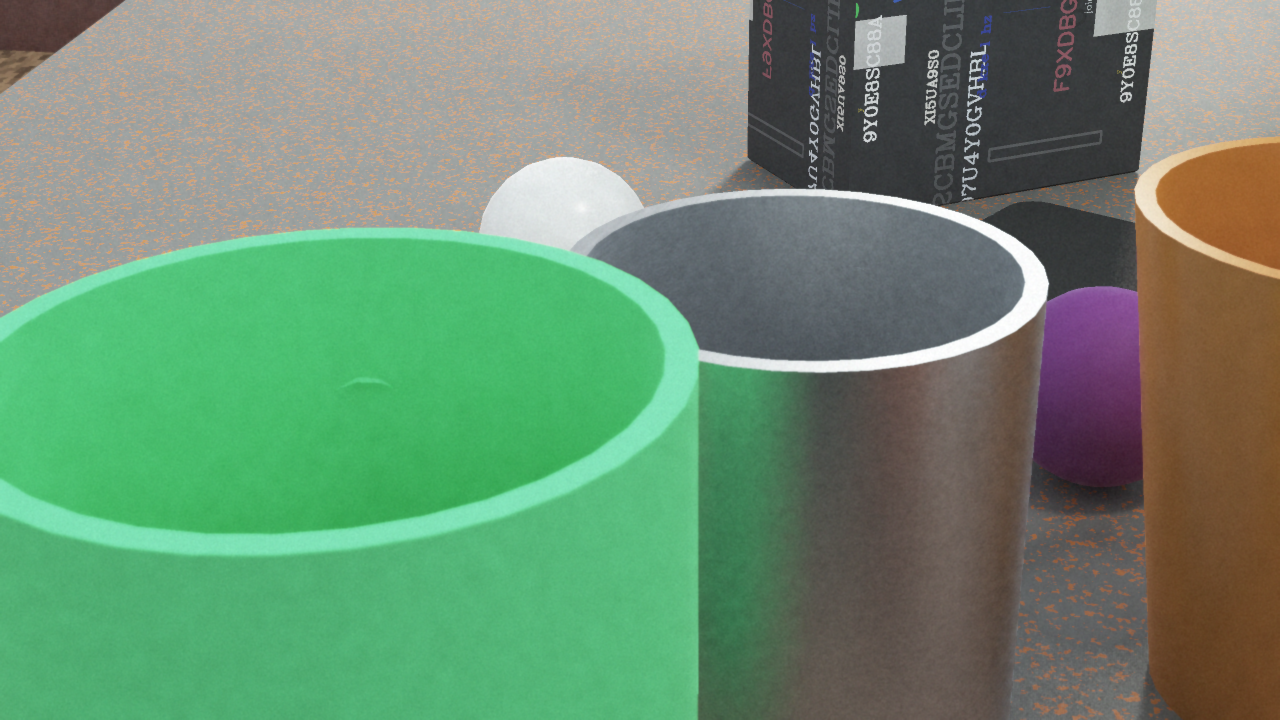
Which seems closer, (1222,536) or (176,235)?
(1222,536)

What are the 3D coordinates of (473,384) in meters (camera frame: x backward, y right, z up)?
(-0.195, -0.018, -0.003)

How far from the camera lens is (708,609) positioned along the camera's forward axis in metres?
0.239

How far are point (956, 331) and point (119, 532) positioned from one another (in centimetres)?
16.5

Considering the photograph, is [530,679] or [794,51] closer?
[530,679]

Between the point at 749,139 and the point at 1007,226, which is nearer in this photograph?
the point at 1007,226

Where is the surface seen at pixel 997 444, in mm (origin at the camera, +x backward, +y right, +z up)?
(-237, 47, -11)

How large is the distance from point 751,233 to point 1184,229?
6.9 centimetres

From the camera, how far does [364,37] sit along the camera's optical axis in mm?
680

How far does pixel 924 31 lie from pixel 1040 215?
58 millimetres

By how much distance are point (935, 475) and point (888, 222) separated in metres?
0.058

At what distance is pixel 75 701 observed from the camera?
0.141 metres

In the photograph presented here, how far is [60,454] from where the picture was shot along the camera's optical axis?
0.178 meters

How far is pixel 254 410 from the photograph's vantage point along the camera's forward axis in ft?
0.641

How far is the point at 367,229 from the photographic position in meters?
0.192

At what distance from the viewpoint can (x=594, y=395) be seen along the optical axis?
0.185m

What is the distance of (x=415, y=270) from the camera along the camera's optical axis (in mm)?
191
